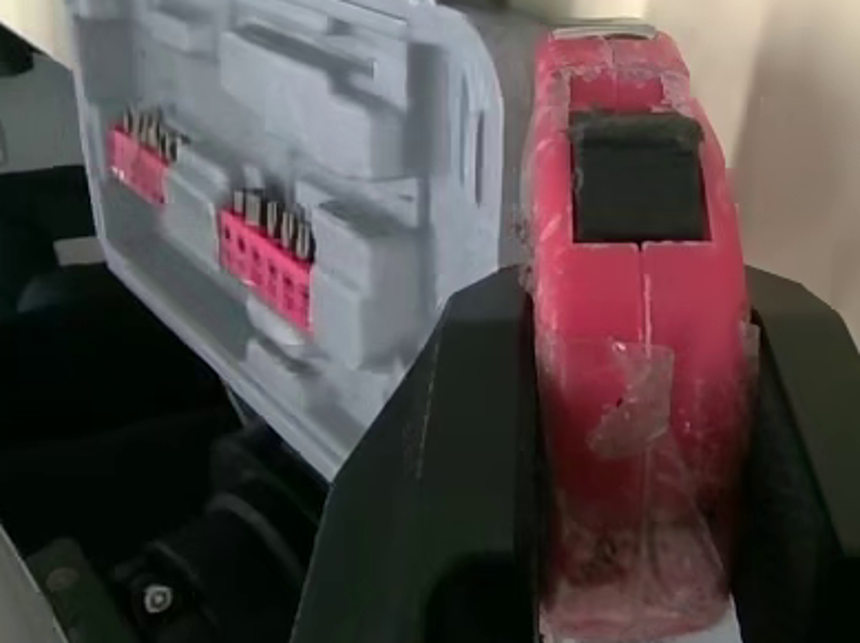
Side to side, the width of the red tape measure is about 17 mm.
Looking through the camera, the red tape measure is about 67 mm away.
